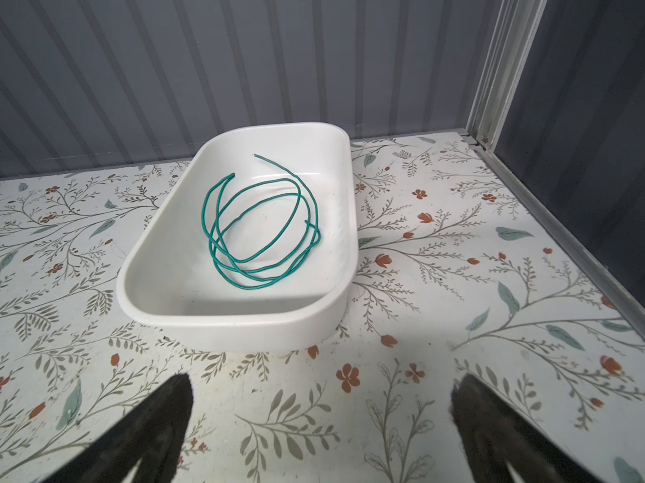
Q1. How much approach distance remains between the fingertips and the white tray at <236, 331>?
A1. 5.6cm

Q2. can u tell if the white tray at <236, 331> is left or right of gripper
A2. left

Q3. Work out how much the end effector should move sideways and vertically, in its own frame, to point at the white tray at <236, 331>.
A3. left: 4.9cm, down: 3.0cm

